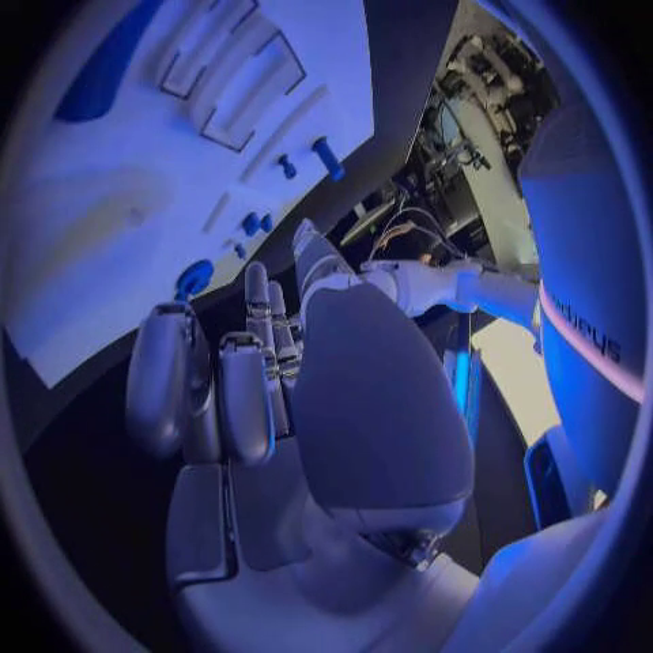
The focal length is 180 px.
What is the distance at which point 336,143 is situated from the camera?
19.7cm

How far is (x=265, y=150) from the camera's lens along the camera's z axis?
0.453 ft

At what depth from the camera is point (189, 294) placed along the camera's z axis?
0.234m

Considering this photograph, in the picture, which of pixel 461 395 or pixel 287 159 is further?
pixel 461 395

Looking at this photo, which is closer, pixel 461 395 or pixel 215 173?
pixel 215 173

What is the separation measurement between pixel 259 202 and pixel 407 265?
1.117 ft

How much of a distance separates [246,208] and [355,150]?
19.5 centimetres

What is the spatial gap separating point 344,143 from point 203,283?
0.269 m

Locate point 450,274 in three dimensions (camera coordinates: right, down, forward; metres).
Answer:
(0.351, -0.113, 0.416)

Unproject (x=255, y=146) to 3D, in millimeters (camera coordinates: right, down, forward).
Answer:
(-60, -129, 127)

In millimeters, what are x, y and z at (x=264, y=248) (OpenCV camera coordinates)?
(-129, -140, 385)

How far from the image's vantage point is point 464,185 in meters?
1.023

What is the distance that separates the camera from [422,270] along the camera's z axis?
401 millimetres

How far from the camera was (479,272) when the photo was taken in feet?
1.253

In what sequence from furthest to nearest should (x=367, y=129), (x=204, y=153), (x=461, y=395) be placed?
(x=461, y=395) > (x=367, y=129) > (x=204, y=153)

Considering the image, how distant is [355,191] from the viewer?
0.472 m

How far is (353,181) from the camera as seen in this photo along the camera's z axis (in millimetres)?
381

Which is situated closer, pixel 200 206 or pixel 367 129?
pixel 200 206

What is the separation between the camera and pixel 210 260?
23.8 cm

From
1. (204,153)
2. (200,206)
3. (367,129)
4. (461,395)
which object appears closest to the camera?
(204,153)

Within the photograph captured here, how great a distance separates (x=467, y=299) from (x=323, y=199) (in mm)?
441

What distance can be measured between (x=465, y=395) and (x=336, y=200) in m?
0.602

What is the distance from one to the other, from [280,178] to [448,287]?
450 mm
